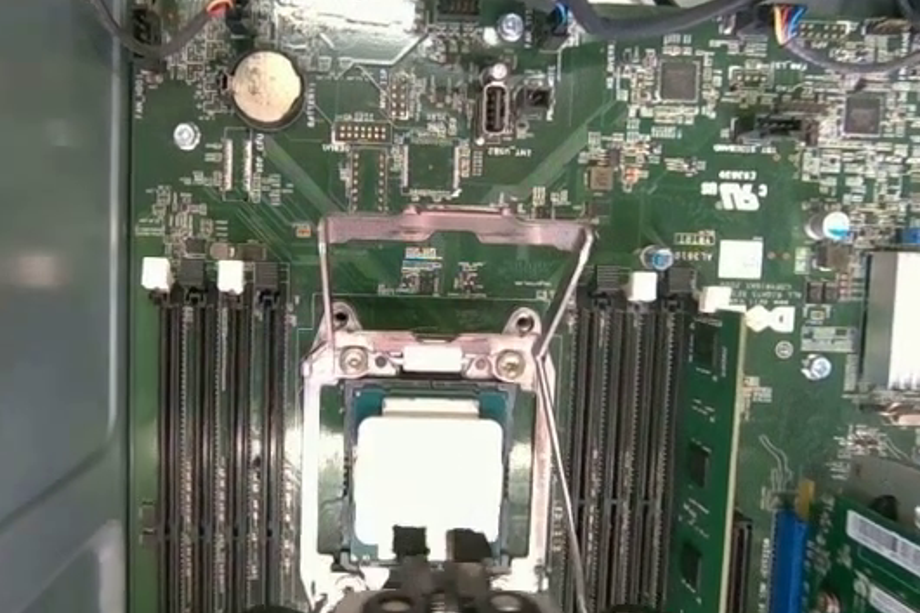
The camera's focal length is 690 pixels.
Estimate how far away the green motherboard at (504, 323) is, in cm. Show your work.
Real span ≈ 22.8 cm
Edge pixels: (131, 323), (863, 323)
Span in the image = 863 - 131 = 732 px
Distance = focal length × real span / span in the image = 690 × 22.8 / 732 = 21.5 cm
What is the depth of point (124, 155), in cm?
20.3
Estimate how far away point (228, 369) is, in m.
0.207
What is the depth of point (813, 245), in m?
0.214
